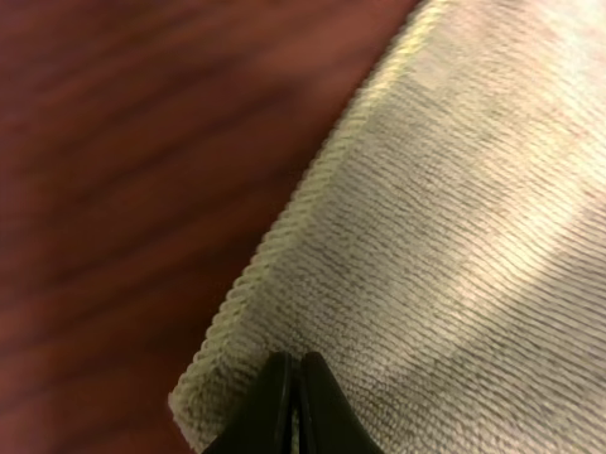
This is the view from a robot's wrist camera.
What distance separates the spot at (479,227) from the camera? about 10.1 centimetres
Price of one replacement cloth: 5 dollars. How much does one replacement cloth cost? 5 dollars
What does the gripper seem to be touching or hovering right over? A pale cloth
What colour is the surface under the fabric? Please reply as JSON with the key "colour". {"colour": "dark reddish brown"}
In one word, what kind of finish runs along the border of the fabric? Stitching
